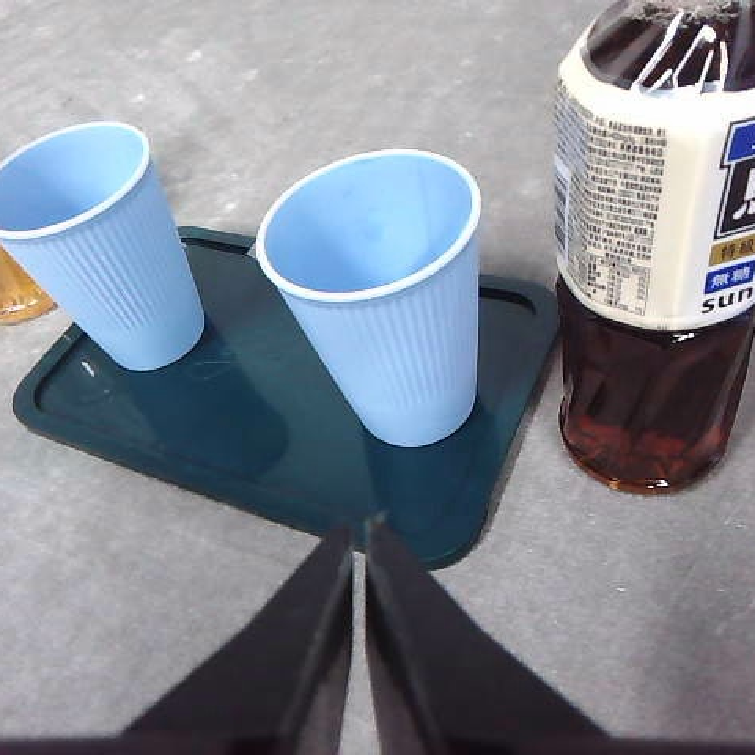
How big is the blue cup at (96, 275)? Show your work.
Real size ≈ 12.2 cm
Endpoints: (49, 135), (128, 369)
Size in the image = √((128 − 49)² + (369 − 135)²) = 247 px
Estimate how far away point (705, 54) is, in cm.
15.8
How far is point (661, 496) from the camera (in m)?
0.28
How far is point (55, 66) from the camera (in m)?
0.67
